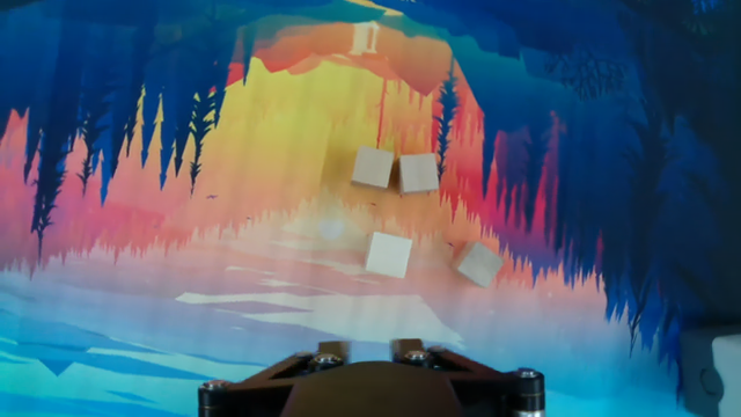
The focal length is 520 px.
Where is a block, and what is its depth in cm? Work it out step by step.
Pixel: (387, 258)
Edges: (368, 251), (408, 259)
Size in pixels = sqrt((408 - 368)^2 + (259 - 251)^2) = 41 px
Physical size ≈ 3.1 cm
Distance from the camera = focal length * physical size / size in pixels = 520 * 3.1 / 41 = 39.3 cm
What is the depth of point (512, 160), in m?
0.471
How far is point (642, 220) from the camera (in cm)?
47.9
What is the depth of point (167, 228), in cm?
43.7
